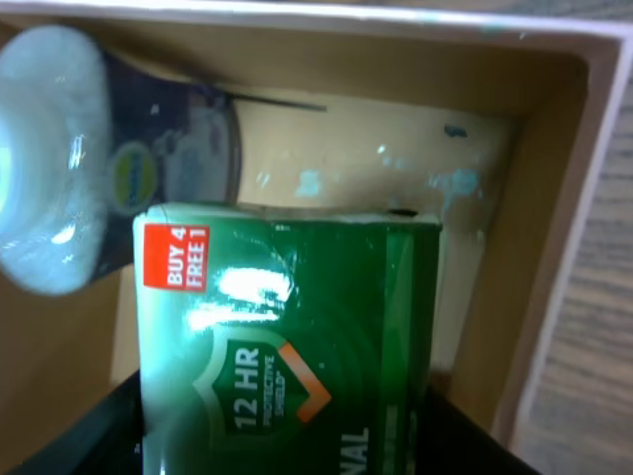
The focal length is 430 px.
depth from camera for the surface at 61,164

About 10.4 cm.

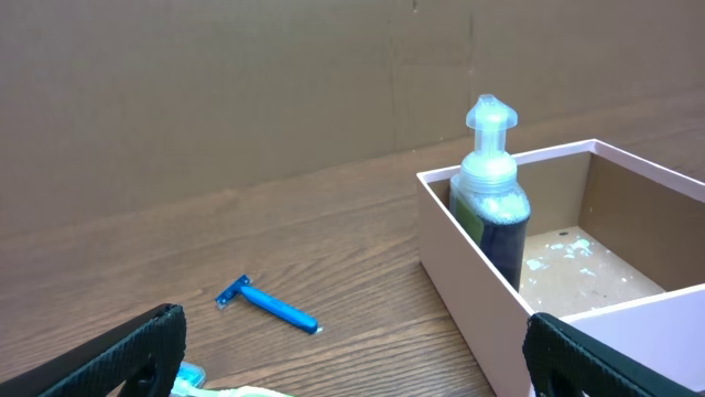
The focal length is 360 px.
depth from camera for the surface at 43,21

About 44.3 cm.

